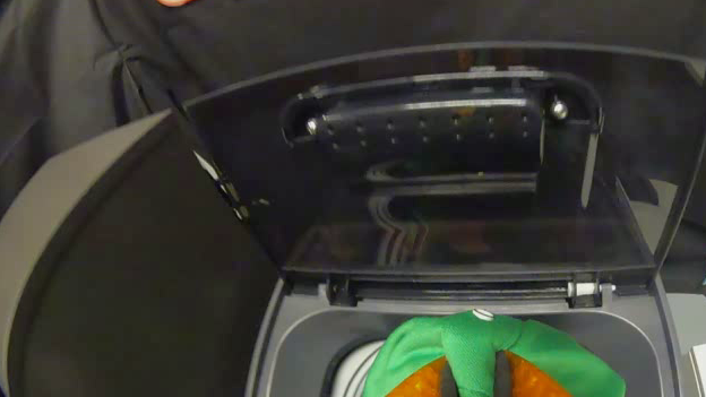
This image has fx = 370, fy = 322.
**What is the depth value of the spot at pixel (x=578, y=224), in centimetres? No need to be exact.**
23 centimetres

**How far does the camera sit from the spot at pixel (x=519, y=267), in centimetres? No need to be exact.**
28 centimetres

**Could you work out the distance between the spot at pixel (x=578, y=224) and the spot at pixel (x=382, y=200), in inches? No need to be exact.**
6 inches

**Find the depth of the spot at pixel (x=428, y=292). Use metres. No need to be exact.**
0.32 metres

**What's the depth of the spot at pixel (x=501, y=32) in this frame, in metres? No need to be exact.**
0.59 metres

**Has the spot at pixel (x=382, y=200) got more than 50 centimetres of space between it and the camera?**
No

